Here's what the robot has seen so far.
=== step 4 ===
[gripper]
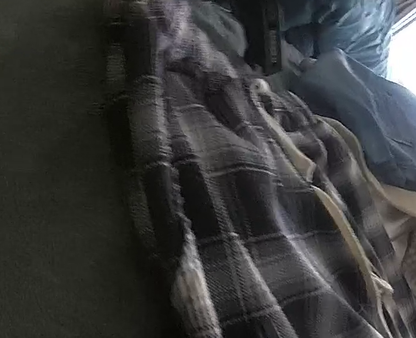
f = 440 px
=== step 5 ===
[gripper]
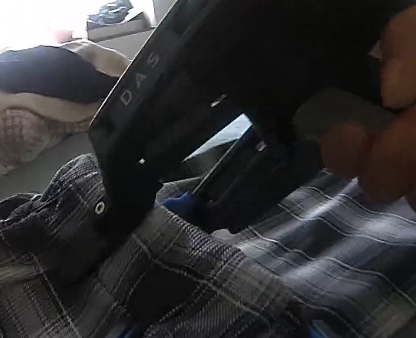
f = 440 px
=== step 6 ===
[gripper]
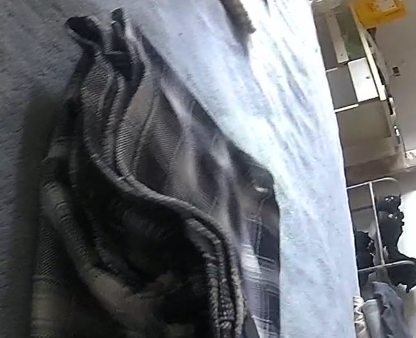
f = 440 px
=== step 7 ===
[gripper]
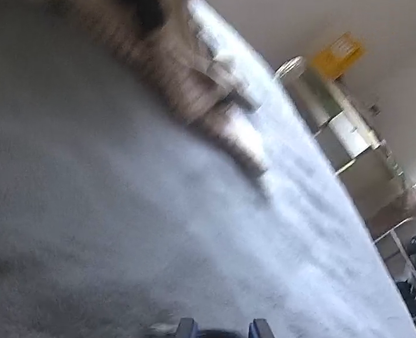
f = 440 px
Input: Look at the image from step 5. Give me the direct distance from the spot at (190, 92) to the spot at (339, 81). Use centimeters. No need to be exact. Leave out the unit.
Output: 5
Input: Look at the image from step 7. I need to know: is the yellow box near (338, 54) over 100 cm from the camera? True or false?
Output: true
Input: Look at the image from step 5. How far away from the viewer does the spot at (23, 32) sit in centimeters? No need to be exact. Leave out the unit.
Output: 255
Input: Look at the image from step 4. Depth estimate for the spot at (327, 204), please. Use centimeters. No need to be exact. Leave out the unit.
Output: 28
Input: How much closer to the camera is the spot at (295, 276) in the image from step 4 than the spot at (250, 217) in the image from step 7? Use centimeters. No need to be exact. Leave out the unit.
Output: 29
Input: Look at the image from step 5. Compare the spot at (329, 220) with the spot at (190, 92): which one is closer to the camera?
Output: spot at (190, 92)
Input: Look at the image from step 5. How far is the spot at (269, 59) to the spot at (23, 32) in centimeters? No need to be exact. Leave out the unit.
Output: 283
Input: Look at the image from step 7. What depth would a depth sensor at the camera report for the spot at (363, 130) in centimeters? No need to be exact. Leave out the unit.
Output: 194
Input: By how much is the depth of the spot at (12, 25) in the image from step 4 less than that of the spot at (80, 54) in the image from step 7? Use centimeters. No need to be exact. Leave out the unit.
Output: 26
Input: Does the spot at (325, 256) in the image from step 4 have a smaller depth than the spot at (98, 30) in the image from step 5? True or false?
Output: true
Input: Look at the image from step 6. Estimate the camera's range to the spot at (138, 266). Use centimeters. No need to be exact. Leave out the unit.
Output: 16
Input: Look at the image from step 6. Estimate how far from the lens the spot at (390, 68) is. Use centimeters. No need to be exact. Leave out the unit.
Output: 238
